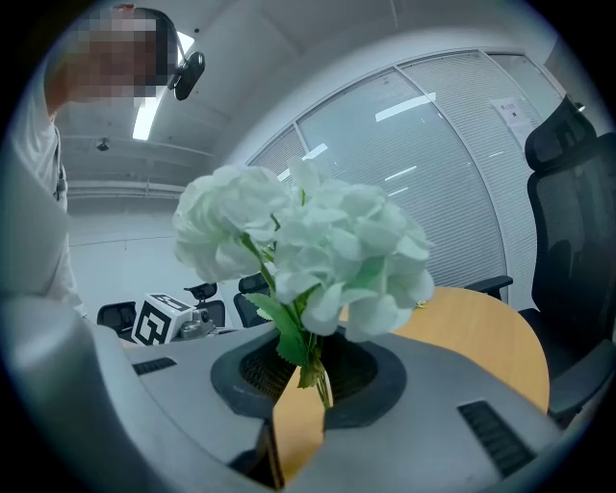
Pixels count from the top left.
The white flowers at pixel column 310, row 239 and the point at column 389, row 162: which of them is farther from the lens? The point at column 389, row 162.
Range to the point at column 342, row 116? 0.965 m.
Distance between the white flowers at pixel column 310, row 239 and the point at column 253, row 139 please 2.066 m.
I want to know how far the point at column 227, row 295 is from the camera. 2.018 m.
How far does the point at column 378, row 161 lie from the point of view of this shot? 0.882 m.
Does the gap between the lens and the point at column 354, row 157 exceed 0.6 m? Yes.
